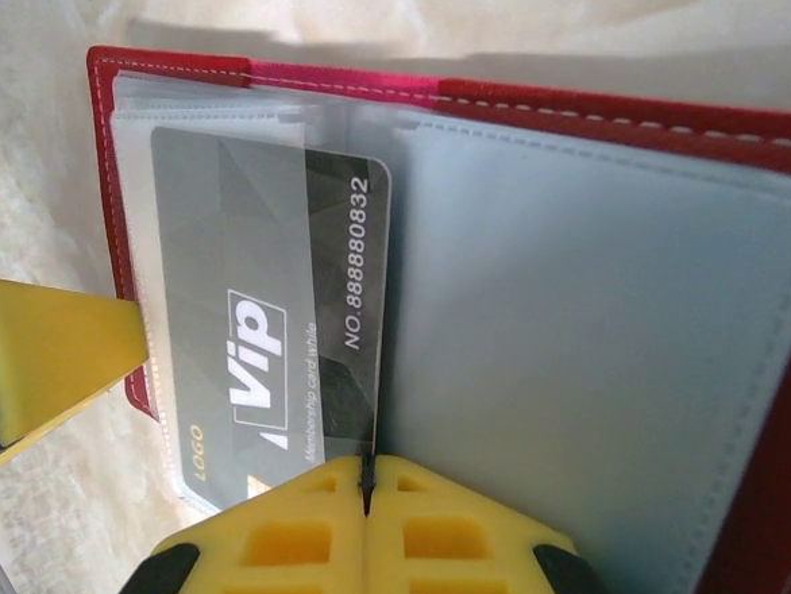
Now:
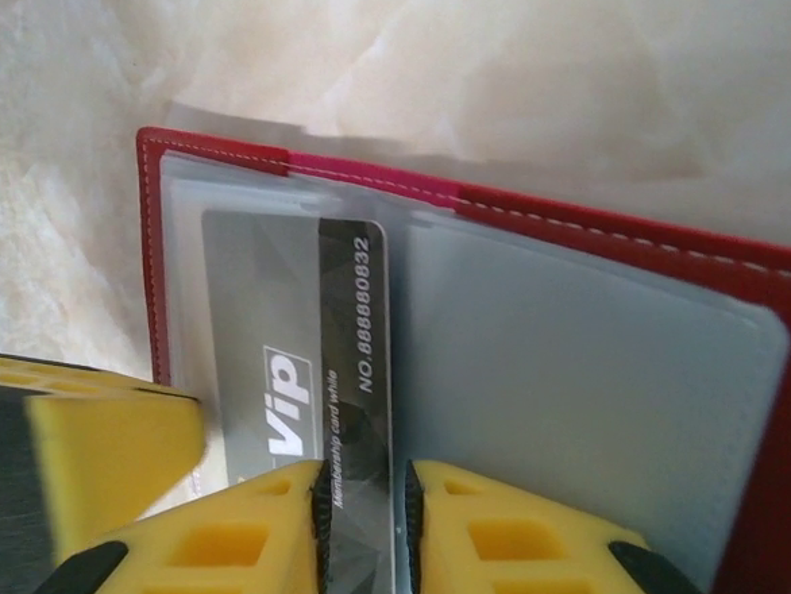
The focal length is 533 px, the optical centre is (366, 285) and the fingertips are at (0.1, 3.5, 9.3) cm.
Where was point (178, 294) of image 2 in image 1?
[137, 235]
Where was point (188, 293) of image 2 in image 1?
[144, 230]
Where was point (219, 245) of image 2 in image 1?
[175, 170]
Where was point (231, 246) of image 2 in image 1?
[190, 173]
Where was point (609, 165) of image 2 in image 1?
[587, 10]
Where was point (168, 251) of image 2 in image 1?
[125, 185]
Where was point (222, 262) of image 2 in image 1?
[178, 191]
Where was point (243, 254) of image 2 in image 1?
[206, 184]
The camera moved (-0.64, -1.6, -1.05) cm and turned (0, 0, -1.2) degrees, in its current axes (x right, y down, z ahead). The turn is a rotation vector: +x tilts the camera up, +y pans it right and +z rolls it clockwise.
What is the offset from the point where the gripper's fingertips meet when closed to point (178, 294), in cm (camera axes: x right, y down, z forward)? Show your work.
In image 1: (137, 235)
Lens distortion: small
Without the rotation = (137, 235) rotated by (0, 0, 1.2) degrees = (138, 230)
Shift in y = 230 - 294 = -64 px
Pixels from centre = 230 - 285 = -55 px
Depth = (focal length * move down - pixels from centre * move ahead) / shift = (533 * (-1.6) - (-55) * (-1.05)) / (-64) = (-852.8 - 57.75) / (-64) = -910.55 / (-64) = 14.2 cm
Right of the camera = (x - centre x) * depth / focal length = (178 - 366) * 14.2 / 533 = -5.0 cm
Down from the camera = (y - centre y) * depth / focal length = (294 - 285) * 14.2 / 533 = 0.2 cm
From the fingertips = (right, down, depth) - fingertips = (-5.0, 0.2, 14.2) - (0.1, 3.5, 9.3) = (-5.1, -3.3, 4.9) cm
Between the fingers? no
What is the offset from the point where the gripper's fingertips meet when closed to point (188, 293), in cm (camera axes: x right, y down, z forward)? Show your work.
In image 1: (144, 230)
Lens distortion: small
Without the rotation = (144, 230) rotated by (0, 0, 1.2) degrees = (145, 225)
Shift in y = 225 - 293 = -68 px
Pixels from centre = 225 - 285 = -60 px
Depth = (focal length * move down - pixels from centre * move ahead) / shift = (533 * (-1.6) - (-60) * (-1.05)) / (-68) = (-852.8 - 63) / (-68) = -915.8 / (-68) = 13.5 cm
Right of the camera = (x - centre x) * depth / focal length = (188 - 366) * 13.5 / 533 = -4.5 cm
Down from the camera = (y - centre y) * depth / focal length = (293 - 285) * 13.5 / 533 = 0.2 cm
From the fingertips = (right, down, depth) - fingertips = (-4.5, 0.2, 13.5) - (0.1, 3.5, 9.3) = (-4.6, -3.3, 4.2) cm
Between the fingers? no
